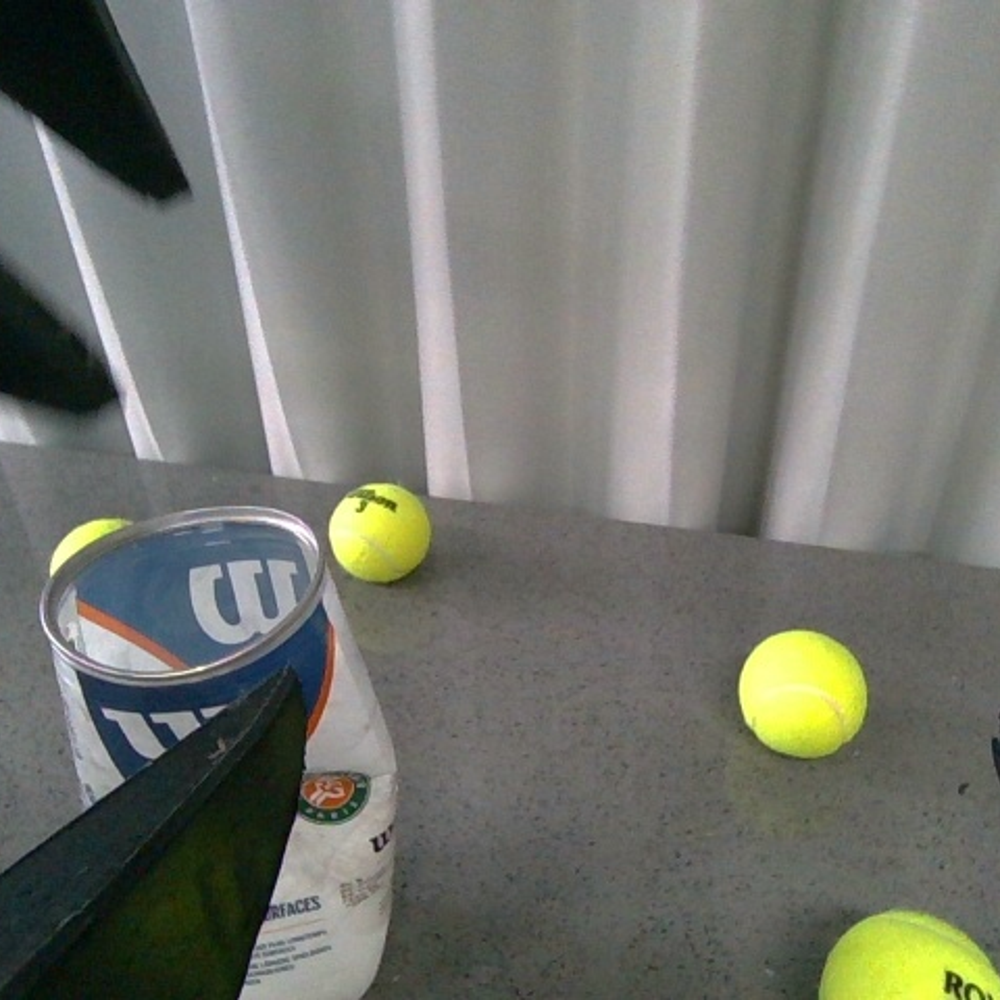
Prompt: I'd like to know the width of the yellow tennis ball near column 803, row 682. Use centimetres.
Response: approximately 6.5 cm

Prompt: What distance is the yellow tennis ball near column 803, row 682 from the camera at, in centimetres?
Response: approximately 43.0 cm

